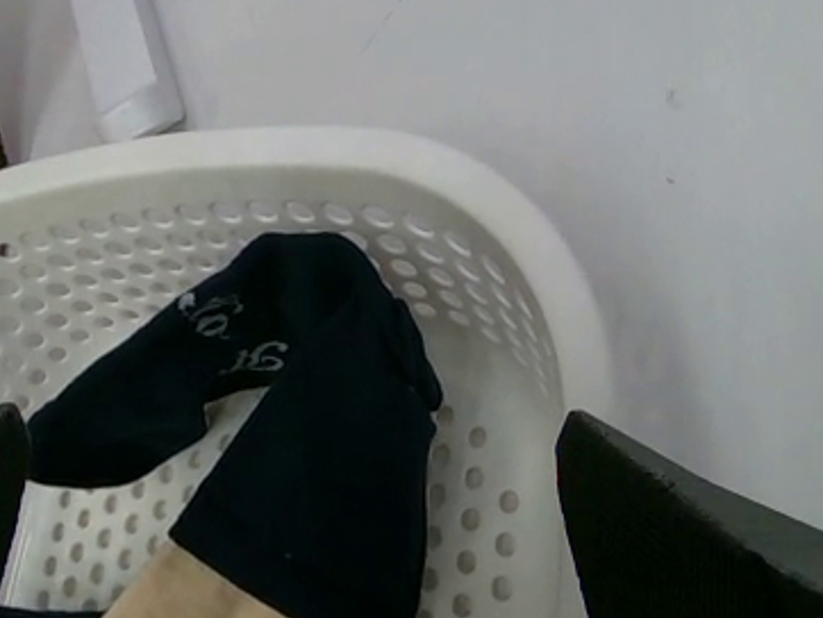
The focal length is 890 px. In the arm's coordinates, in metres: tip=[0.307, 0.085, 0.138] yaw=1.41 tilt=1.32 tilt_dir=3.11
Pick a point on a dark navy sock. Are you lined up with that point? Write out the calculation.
Dark navy sock: at (235, 330)
Spot straight below the gripper: (489, 547)
Gap right in the picture ~ -0.055 m
Gap up in the picture ~ 0.057 m
Picture right, in the arm's axes = (cos(yaw), sin(yaw)) = (cos(1.41), sin(1.41)) = (0.160, 0.987)
Picture up, in the arm's axes = (-sin(yaw), cos(yaw)) = (-0.987, 0.160)
Move = gap right * picture right + gap up * picture up = -0.055 * (0.160, 0.987) + 0.057 * (-0.987, 0.160) = (-0.065, -0.045) m
Goal = tip + move = (0.307, 0.085) + (-0.065, -0.045) = (0.242, 0.040) m
Distance to move = sqrt((-0.065)**2 + (-0.045)**2) = 0.079 m
Lined up (within 0.02 m)? 0.079 >= 0.02, so no
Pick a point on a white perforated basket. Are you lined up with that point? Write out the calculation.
White perforated basket: at (26, 273)
Spot straight below the gripper: (489, 547)
Gap right in the picture ~ -0.130 m
Gap up in the picture ~ 0.087 m
Picture right, in the arm's axes = (cos(yaw), sin(yaw)) = (cos(1.41), sin(1.41)) = (0.160, 0.987)
Picture up, in the arm's axes = (-sin(yaw), cos(yaw)) = (-0.987, 0.160)
Move = gap right * picture right + gap up * picture up = -0.130 * (0.160, 0.987) + 0.087 * (-0.987, 0.160) = (-0.107, -0.114) m
Goal = tip + move = (0.307, 0.085) + (-0.107, -0.114) = (0.200, -0.029) m
Distance to move = sqrt((-0.107)**2 + (-0.114)**2) = 0.156 m
Lined up (within 0.02 m)? 0.156 >= 0.02, so no
